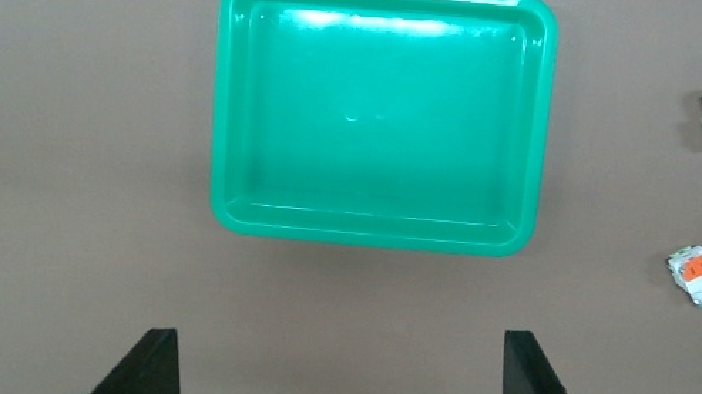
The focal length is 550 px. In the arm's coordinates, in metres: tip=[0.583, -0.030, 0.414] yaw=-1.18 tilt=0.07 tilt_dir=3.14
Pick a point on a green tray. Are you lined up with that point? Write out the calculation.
Green tray: at (383, 107)
Going straight down, the gripper lands at: (378, 134)
Gap right in the image: about 0.006 m
Gap up in the image: about 0.029 m
Image right, in the arm's axes = (cos(yaw), sin(yaw)) = (cos(-1.18), sin(-1.18)) = (0.381, -0.925)
Image up, in the arm's axes = (-sin(yaw), cos(yaw)) = (0.925, 0.381)
Move = gap right * image right + gap up * image up = 0.006 * (0.381, -0.925) + 0.029 * (0.925, 0.381) = (0.029, 0.005) m
Goal = tip + move = (0.583, -0.030) + (0.029, 0.005) = (0.612, -0.025) m
Distance to move = sqrt(0.029^2 + 0.005^2) = 0.029 m
Lined up (within 0.02 m)? 0.029 >= 0.02, so no
